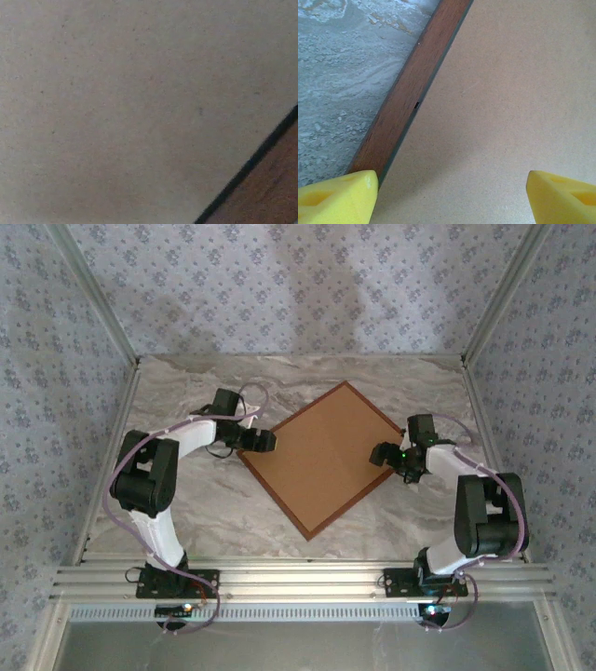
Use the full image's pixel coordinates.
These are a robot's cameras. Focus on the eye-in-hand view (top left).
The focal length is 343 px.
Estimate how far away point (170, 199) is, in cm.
10.4
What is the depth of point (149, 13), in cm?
9.5
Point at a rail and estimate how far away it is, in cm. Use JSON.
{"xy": [273, 196], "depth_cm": 9.3}
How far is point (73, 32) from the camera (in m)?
0.104
